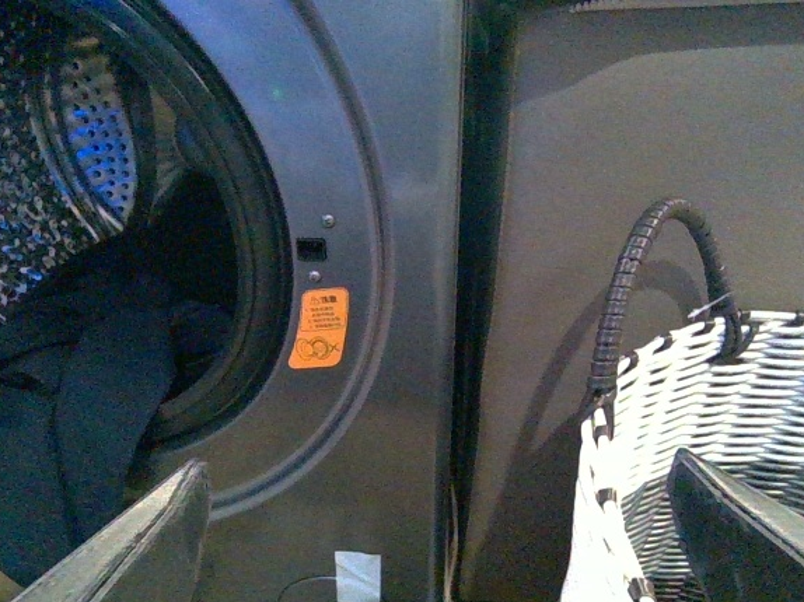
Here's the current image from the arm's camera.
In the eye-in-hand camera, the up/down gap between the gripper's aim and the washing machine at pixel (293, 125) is two centimetres up.
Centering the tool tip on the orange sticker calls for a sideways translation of five centimetres left.
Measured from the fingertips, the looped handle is twenty-three centimetres away.
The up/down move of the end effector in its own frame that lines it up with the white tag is thirty-six centimetres down.
